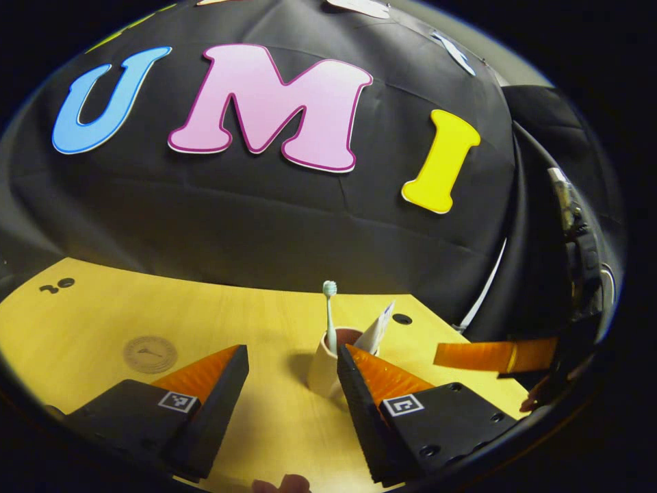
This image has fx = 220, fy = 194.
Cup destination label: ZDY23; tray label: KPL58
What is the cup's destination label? ZDY23
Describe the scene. A gripper with orange and black fingers reaches over a yellow wooden table holding a cup with a toothbrush and a tube-like item in it. Behind the table hangs a black cloth with large blue, pink and yellow letters on it.
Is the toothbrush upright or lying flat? The toothbrush is standing upright in the cup.
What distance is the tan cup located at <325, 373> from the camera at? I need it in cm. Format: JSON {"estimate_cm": 24.1}
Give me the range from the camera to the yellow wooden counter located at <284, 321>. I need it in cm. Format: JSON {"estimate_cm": 41.5}
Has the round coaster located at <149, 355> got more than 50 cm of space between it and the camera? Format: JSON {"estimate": false}
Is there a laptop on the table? No, there isn't.
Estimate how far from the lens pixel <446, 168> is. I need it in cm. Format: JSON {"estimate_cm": 47.0}
